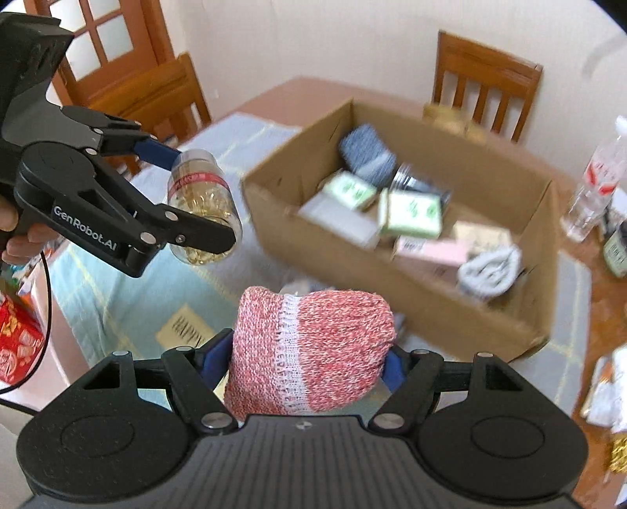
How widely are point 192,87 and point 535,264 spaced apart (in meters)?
0.84

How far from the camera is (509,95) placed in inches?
26.53

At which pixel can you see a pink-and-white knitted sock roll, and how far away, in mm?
[314,345], 112 mm

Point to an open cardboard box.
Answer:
[392,298]

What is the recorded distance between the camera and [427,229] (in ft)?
0.87

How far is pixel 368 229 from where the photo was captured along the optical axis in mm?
296

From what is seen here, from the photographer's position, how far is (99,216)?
0.09 meters

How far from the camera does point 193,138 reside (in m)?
0.51

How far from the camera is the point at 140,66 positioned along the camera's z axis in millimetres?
1371

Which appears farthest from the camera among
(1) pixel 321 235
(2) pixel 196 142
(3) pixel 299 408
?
(2) pixel 196 142

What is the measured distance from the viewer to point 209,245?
133mm

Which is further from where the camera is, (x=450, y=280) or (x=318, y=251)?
(x=450, y=280)

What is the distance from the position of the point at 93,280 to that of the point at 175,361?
367 mm

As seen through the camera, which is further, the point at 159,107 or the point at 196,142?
the point at 159,107

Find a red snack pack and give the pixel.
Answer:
(16, 345)

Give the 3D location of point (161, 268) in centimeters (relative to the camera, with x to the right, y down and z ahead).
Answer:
(-17.9, 0.0, 33.8)

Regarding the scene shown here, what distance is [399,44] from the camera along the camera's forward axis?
82.4 centimetres

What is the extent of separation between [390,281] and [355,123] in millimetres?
263

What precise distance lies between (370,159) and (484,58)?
2.665 feet

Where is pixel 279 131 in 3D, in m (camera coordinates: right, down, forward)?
(-0.043, -0.248, 0.487)
